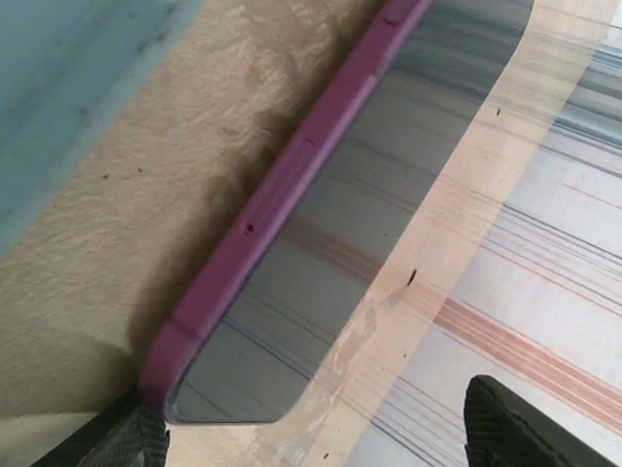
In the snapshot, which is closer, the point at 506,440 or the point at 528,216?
the point at 506,440

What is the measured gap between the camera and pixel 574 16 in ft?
0.90

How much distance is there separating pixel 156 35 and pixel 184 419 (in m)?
0.07

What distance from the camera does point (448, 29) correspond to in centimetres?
10.9

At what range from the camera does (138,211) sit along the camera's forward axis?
71 mm

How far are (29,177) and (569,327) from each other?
456 mm

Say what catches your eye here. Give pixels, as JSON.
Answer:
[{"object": "phone", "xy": [335, 200]}]

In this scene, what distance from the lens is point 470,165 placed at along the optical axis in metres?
0.23

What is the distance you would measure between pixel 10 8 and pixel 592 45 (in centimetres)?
44.8

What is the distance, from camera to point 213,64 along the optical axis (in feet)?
0.23

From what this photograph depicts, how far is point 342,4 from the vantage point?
8.8 centimetres

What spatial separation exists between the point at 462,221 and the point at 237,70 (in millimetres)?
234

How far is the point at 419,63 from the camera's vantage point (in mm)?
105

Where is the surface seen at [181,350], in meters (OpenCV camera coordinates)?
(-0.023, 0.020, 0.085)

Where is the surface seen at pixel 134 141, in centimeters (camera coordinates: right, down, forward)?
(-2.3, -1.2, 6.4)

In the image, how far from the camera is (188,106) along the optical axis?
2.71 inches

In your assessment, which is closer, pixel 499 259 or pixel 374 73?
pixel 374 73

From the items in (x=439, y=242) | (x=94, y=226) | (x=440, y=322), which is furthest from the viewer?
(x=440, y=322)
